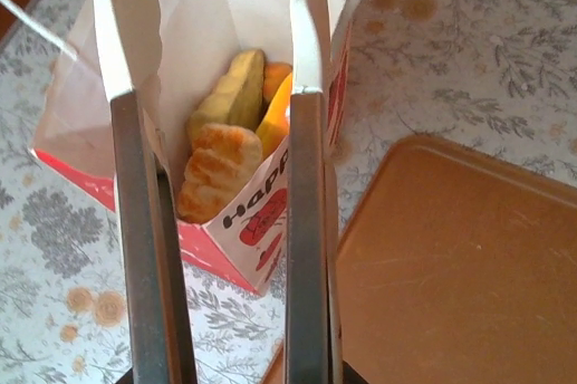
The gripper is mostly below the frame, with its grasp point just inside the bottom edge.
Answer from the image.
Estimate how far the bare brown tray @ x=462, y=256 sits to the left or right of the gripper tips. Measure in m. A rough figure will do.
=> 0.22 m to the right to line up with the bare brown tray @ x=462, y=256.
Along the gripper's pointing direction, would the bare brown tray @ x=462, y=256 lie beyond a 0.63 m advance? Reply YES or NO.
=> NO.
Along the tool's pointing axis, how far past the tip is the fake bread @ x=226, y=157 in m? A rough figure will do.
=> Something like 0.26 m.
Operator here: in the gripper camera, should I jog up or down to aim at the bag @ x=217, y=10?
=> In the picture, up.
Tell me if the tool tip is pointed at the fake bread @ x=226, y=157 with no more than 0.05 m of miss. Reply YES or NO.
=> YES.
How far does the TCP still need to travel forward to reach the level of the bag @ x=217, y=10 in m? A rough figure will do.
=> Approx. 0.33 m.
